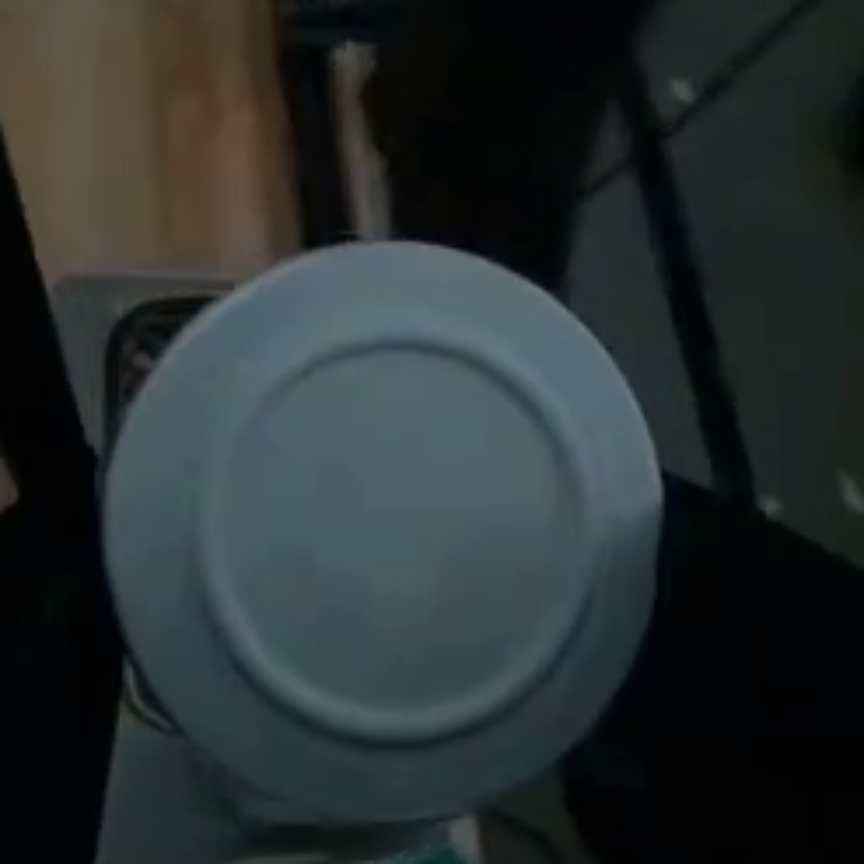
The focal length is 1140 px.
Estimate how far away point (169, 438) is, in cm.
9.0
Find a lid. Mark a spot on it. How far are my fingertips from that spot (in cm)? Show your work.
Where the fingertips would meet: pixel (381, 504), depth ≈ 10.9 cm
Lid: pixel (383, 473), depth ≈ 9.2 cm
Ahead = object depth − fingertip depth = 9.2 − 10.9 = -1.7 cm
Right of the fingertips ≈ -0.2 cm
Down from the fingertips ≈ -0.5 cm
Total distance = √(ahead² + right² + down²) = √((-1.7)² + (-0.2)² + (-0.5)²) = 1.8 cm
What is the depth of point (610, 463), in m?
0.095
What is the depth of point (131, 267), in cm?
48.5
